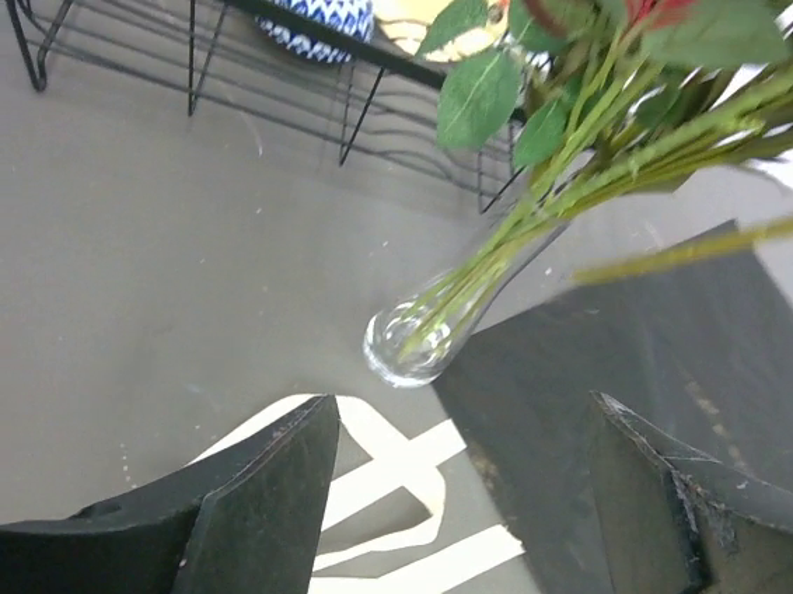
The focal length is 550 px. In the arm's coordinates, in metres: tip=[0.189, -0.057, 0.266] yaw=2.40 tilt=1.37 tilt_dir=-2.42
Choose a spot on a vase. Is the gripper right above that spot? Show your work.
Vase: at (409, 346)
Going straight down, the gripper lands at: (288, 527)
Gap right in the picture ≈ 0.062 m
Gap up in the picture ≈ 0.125 m
Picture right, in the arm's axes = (cos(yaw), sin(yaw)) = (cos(2.40), sin(2.40)) = (-0.737, 0.675)
Picture up, in the arm's axes = (-sin(yaw), cos(yaw)) = (-0.675, -0.737)
Move = gap right · picture right + gap up · picture up = 0.062 · (-0.737, 0.675) + 0.125 · (-0.675, -0.737) = (-0.130, -0.050) m
New position = tip + move = (0.189, -0.057) + (-0.130, -0.050) = (0.059, -0.107) m
Distance to move = √((-0.130)² + (-0.050)²) = 0.139 m
Lined up (within 0.02 m)? 0.139 ≥ 0.02, so no
